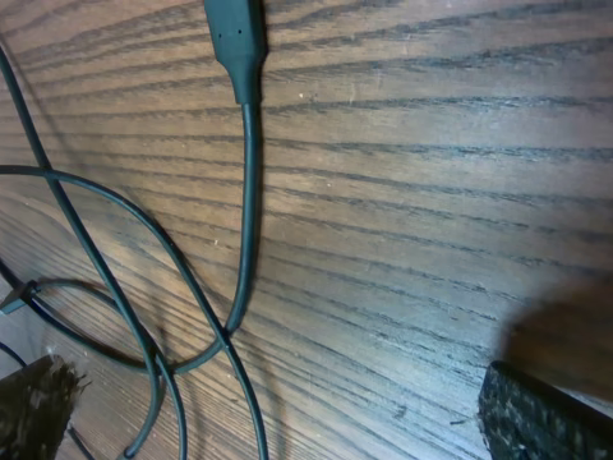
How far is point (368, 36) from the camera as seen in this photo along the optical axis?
0.10 metres

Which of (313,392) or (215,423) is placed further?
(215,423)

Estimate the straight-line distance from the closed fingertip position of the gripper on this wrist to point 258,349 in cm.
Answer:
5.4

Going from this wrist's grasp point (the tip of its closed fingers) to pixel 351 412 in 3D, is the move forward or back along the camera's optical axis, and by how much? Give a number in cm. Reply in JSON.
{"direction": "forward", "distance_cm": 3.8}

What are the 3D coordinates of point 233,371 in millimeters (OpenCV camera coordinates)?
(-28, 54, 158)

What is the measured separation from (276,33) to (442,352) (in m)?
0.09

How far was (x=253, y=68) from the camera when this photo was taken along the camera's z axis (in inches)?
4.32

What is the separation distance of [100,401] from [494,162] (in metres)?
0.24

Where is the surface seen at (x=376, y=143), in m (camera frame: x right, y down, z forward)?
(0.017, -0.021, 0.103)

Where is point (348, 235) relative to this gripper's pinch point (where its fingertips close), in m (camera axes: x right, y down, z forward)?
(0.017, -0.033, 0.020)

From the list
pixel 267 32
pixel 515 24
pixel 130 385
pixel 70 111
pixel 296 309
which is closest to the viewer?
pixel 515 24

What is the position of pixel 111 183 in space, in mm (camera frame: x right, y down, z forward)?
(-80, -19, 164)

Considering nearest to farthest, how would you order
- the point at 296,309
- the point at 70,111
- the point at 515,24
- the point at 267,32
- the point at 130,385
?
1. the point at 515,24
2. the point at 267,32
3. the point at 296,309
4. the point at 70,111
5. the point at 130,385

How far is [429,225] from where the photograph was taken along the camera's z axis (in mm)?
102

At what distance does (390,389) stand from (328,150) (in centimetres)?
7.1

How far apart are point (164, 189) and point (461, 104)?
0.341ft

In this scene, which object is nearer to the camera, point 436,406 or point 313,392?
point 436,406

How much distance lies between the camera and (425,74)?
3.65 inches

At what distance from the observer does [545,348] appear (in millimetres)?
97

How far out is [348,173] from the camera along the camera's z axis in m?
0.11

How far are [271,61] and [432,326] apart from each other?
0.08 m

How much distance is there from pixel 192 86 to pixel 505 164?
0.302ft

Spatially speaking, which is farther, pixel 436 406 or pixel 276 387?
pixel 276 387

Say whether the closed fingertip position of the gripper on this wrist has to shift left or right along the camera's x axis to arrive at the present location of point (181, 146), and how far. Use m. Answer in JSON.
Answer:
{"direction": "left", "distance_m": 0.036}

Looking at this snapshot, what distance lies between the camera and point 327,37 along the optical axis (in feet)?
0.33

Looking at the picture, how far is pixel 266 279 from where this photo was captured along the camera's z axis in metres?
0.14

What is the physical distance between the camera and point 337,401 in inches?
5.29
